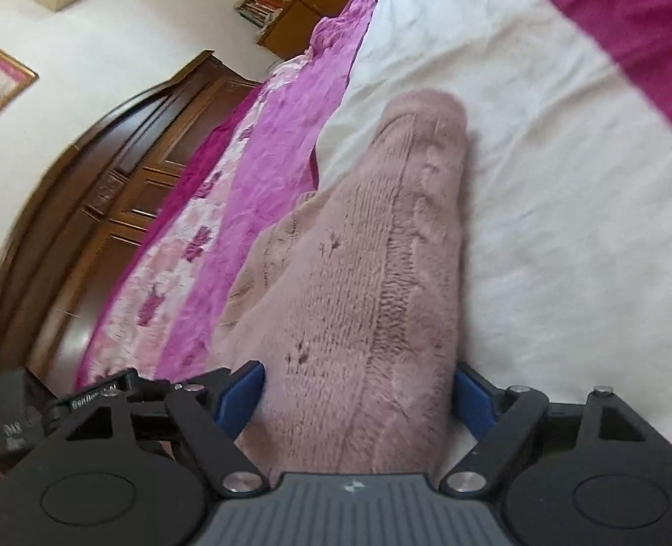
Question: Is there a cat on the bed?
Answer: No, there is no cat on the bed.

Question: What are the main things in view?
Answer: Pink knitted item, bed covering, carved wooden headboard, black gripper

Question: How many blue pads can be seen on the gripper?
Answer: Two blue pads

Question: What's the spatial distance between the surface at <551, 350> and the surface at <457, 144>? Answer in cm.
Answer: approximately 11.5 centimeters

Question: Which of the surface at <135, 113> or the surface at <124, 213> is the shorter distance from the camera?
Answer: the surface at <124, 213>

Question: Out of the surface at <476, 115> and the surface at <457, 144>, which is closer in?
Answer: the surface at <457, 144>

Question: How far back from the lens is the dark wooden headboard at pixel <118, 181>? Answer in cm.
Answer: approximately 121.8 centimeters

